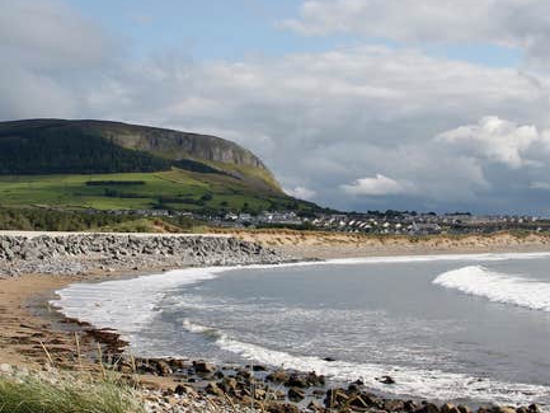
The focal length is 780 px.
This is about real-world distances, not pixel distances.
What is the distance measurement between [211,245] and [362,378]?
5467 cm

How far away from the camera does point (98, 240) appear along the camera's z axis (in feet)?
191

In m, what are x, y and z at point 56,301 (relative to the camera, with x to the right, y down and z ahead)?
(-7.67, 3.36, 26.91)

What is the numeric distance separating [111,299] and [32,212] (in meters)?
50.8

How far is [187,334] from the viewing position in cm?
2024

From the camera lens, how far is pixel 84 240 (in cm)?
5617

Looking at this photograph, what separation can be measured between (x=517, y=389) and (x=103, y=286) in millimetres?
23472

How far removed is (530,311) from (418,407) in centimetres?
1663

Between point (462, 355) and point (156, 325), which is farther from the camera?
point (156, 325)

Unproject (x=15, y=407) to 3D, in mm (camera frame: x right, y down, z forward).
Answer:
(-2427, 1884, 7189)

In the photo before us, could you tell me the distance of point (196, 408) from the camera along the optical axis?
1046 centimetres

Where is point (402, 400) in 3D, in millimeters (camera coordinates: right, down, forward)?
(1990, 3089, 12905)

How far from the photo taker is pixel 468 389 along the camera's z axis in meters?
14.3

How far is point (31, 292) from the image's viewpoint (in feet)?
97.5

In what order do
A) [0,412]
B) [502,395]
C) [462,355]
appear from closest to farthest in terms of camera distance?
1. [0,412]
2. [502,395]
3. [462,355]

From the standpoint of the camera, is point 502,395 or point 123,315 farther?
point 123,315

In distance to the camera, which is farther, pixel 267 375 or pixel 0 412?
pixel 267 375

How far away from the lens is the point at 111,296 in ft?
98.0

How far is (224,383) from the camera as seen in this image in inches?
528

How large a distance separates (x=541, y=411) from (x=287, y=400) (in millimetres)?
3933

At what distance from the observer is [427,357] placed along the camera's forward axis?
1783 cm

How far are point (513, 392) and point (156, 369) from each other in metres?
6.32

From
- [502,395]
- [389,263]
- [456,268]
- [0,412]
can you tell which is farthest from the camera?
[389,263]
